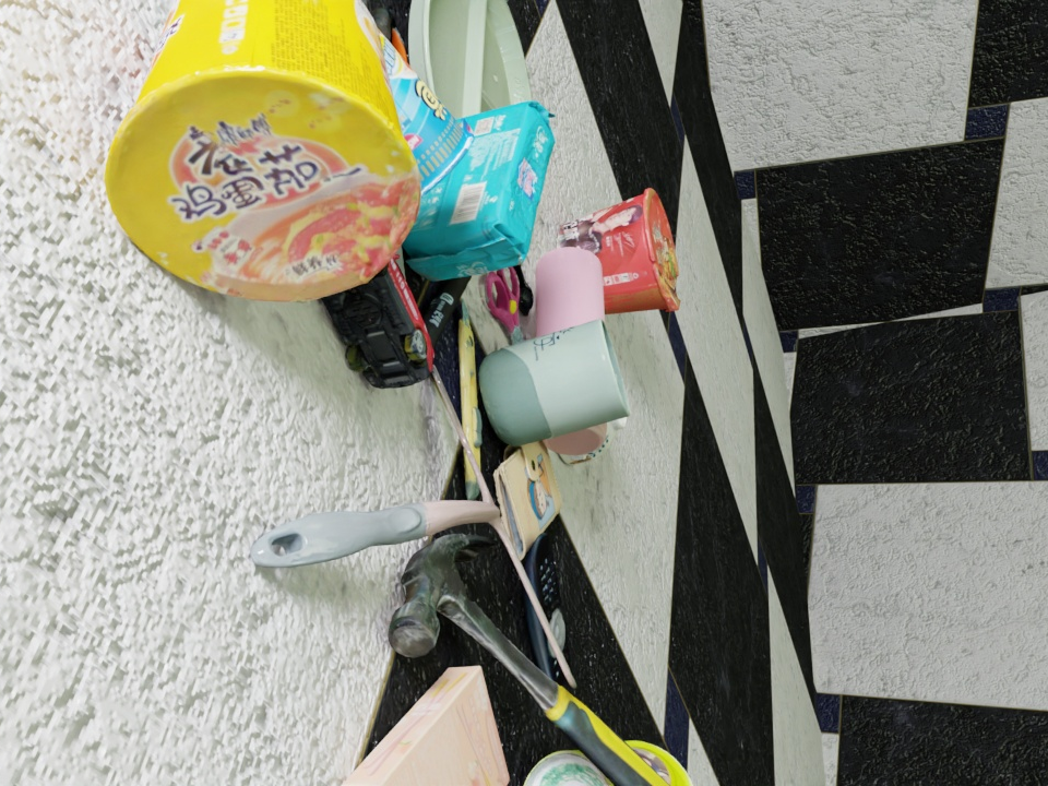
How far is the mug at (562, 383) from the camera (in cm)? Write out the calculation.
Edges: (483, 406), (619, 367)
True span parallel to the image plane ≈ 11.6 cm
Apparent span = sqrt((619 - 483)^2 + (406 - 367)^2) = 141 px
Focal length ≈ 1000 px
Distance = focal length * true span / apparent span = 1000 * 11.6 / 141 = 82.3 cm
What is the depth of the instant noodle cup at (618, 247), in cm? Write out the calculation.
Edges: (647, 188), (646, 310)
True span parallel to the image plane ≈ 13.6 cm
Apparent span = sqrt((647 - 646)^2 + (310 - 188)^2) = 122 px
Distance = focal length * true span / apparent span = 1000 * 13.6 / 122 = 111.5 cm
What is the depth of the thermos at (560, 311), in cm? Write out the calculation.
Edges: (568, 246), (572, 461)
True span parallel to the image plane ≈ 20.0 cm
Apparent span = sqrt((572 - 568)^2 + (461 - 246)^2) = 215 px
Distance = focal length * true span / apparent span = 1000 * 20.0 / 215 = 93.0 cm
